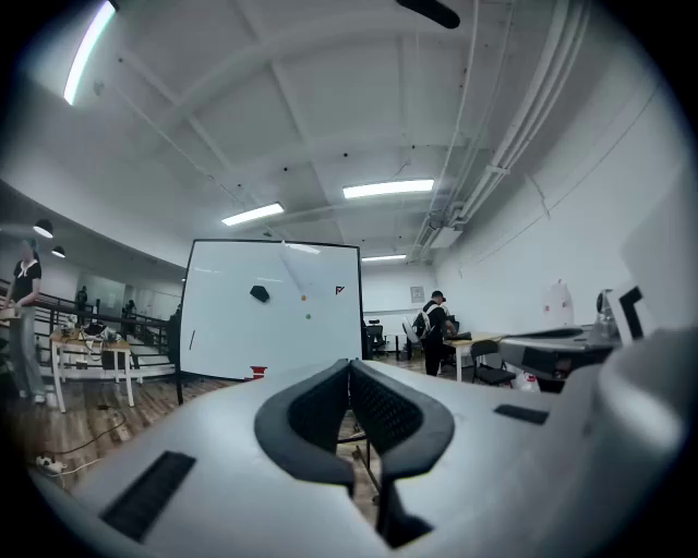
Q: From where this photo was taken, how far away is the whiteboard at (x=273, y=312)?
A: 3.2ft
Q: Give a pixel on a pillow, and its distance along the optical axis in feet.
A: Pillow not found
